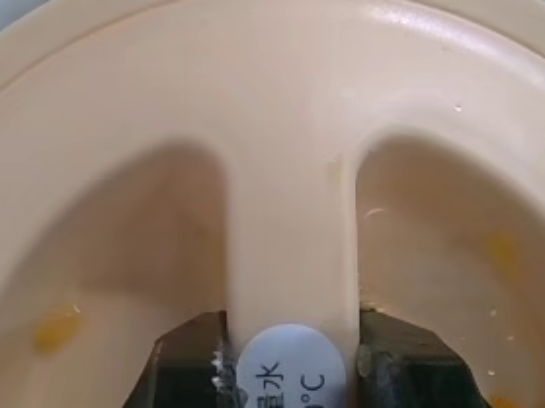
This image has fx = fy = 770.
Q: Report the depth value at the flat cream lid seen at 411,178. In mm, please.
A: 106
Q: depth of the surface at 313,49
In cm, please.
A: 10.5
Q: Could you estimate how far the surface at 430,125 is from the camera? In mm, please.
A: 103
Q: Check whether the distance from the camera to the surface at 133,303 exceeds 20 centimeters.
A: No.
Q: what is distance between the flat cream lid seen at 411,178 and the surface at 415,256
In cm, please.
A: 1.3
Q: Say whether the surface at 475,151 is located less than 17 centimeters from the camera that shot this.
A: Yes.
